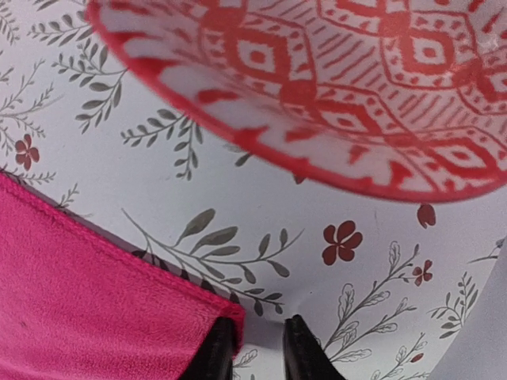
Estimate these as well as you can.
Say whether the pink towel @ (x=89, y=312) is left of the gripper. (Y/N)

Y

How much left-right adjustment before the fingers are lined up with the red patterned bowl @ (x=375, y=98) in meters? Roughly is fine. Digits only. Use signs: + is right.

+0.03

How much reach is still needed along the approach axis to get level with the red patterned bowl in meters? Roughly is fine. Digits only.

0.01

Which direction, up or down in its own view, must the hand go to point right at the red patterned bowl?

up

